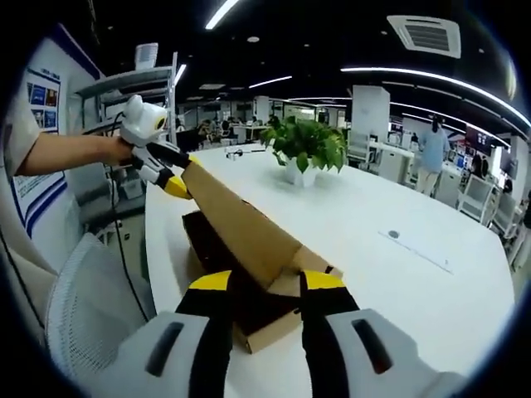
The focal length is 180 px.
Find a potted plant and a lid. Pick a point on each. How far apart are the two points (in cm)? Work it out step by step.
Potted plant: pixel (307, 146), depth ≈ 64.1 cm
Lid: pixel (240, 228), depth ≈ 14.8 cm
Offset in the image plane ≈ 28.3 cm
Depth offset = 64.1 − 14.8 = 49.3 cm
Distance = √(offset in the image plane² + depth offset²) = √(28.3² + 49.3²) = 56.8 cm
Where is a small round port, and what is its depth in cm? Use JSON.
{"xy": [392, 235], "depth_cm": 41.3}
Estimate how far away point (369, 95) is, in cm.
406.9
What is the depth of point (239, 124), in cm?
610.8
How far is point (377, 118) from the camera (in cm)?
415.0
